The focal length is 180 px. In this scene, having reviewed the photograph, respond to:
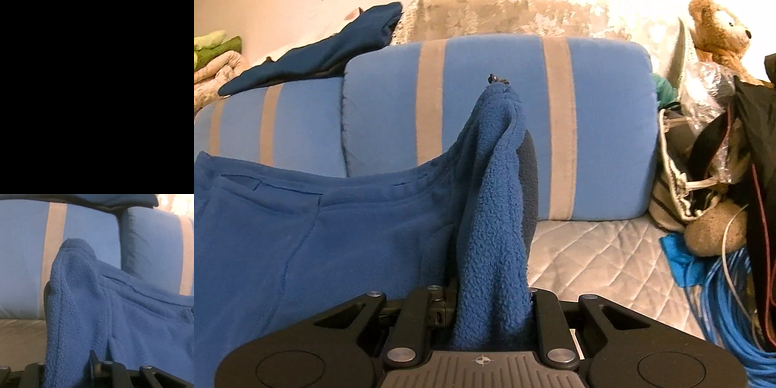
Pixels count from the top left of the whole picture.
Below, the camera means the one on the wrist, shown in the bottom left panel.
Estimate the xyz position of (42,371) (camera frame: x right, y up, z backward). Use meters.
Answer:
(-0.031, -0.046, -0.091)

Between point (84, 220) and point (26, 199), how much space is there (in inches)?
6.42

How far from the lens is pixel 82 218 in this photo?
0.423 meters

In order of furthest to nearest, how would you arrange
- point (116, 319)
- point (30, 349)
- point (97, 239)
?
point (97, 239)
point (30, 349)
point (116, 319)

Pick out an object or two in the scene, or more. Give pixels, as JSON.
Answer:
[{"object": "blue fleece jacket", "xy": [160, 327]}]

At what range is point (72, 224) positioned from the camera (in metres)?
0.412

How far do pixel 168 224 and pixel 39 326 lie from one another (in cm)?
44.9

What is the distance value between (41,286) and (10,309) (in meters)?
0.106

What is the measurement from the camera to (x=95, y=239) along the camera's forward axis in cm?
43.1

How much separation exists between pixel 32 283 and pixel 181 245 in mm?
409

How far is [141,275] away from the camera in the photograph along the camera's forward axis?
1.482 ft

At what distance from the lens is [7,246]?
1.216ft

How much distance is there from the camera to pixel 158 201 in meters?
0.526

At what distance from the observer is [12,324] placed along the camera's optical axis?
419mm

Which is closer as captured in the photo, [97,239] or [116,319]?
[116,319]

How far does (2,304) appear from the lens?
40.1 cm

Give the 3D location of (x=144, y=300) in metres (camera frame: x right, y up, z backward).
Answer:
(0.068, -0.013, -0.246)

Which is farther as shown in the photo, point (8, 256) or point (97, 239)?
point (97, 239)
